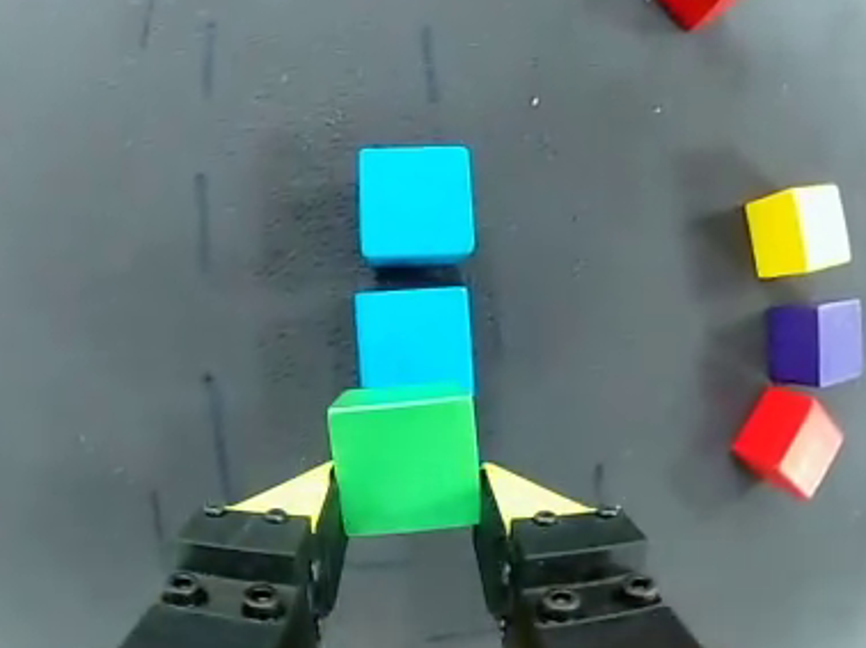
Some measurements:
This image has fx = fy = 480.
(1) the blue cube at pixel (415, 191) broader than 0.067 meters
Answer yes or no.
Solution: No
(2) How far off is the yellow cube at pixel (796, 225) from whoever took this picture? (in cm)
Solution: ~13 centimeters
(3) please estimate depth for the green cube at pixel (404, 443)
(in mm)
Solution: ~98 millimeters
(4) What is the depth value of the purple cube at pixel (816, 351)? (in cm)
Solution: ~13 centimeters
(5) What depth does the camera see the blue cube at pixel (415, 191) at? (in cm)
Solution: ~13 centimeters
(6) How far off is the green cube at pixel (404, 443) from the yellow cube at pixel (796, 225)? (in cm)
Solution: ~15 centimeters
